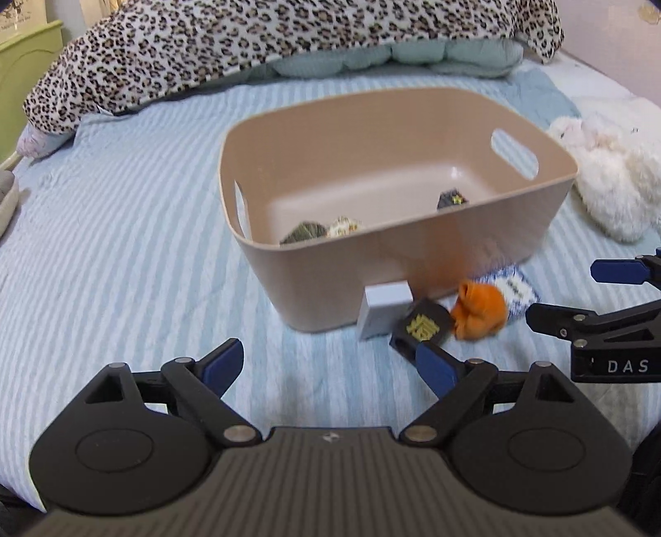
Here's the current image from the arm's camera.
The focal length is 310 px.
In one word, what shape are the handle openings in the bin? Oval
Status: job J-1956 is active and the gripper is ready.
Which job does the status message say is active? Job J-1956
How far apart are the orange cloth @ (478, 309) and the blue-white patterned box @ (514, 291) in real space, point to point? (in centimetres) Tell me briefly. Approximately 7.0 cm.
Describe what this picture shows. A black gripper is in front of a plastic bin on a bed, with a few small items inside the bin and others beside it.
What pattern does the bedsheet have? The bedsheet has light blue and white stripes.
